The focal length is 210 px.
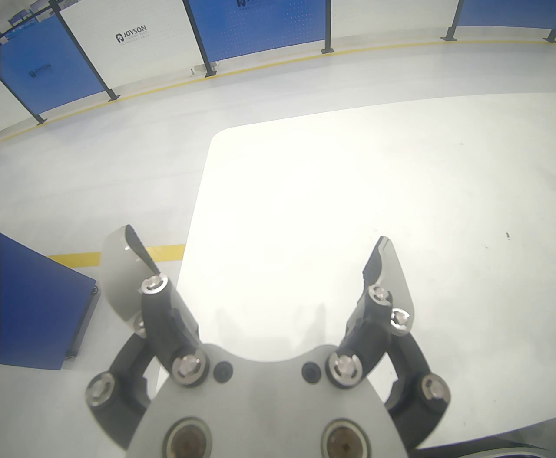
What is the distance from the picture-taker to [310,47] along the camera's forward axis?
7.907 ft

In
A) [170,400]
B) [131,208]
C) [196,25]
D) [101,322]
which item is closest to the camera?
[170,400]

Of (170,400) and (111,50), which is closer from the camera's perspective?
(170,400)

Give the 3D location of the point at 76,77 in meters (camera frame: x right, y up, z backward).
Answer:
(-2.474, 1.930, -2.407)

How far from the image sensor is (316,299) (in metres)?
0.270

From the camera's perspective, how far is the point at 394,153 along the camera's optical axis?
396 millimetres

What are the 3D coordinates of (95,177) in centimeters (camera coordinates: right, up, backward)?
(-156.6, 46.5, -179.9)

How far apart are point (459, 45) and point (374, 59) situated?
106.6cm

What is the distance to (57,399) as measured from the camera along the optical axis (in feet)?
2.876

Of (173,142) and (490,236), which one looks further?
(173,142)

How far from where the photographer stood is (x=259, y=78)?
2.324 metres

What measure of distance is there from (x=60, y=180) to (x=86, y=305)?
1.625m

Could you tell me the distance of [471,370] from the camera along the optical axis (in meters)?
0.199

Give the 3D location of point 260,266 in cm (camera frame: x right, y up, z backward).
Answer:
(-1.3, -5.6, -31.1)

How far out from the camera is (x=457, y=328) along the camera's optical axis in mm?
222

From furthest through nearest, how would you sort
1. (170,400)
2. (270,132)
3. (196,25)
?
(196,25) → (270,132) → (170,400)

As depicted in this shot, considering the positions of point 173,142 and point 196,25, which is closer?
point 173,142

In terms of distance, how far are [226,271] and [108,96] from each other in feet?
12.322

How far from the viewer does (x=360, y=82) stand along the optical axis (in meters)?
1.911

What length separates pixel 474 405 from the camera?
181 millimetres

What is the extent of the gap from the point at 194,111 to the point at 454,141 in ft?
7.721

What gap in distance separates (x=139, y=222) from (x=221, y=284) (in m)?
1.378

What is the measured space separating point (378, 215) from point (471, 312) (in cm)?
16.7
